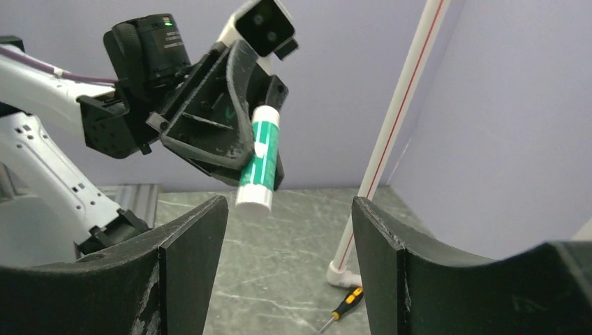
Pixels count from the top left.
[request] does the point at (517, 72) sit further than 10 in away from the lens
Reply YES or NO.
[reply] YES
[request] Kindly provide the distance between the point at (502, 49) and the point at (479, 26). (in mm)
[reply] Around 94 mm, point to point.
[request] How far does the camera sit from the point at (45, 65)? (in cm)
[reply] 35 cm, roughly.
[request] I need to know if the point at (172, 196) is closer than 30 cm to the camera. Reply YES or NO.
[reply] NO
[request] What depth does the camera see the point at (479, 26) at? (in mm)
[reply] Estimated at 723 mm.
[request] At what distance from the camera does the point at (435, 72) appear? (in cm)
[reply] Roughly 85 cm from the viewpoint.
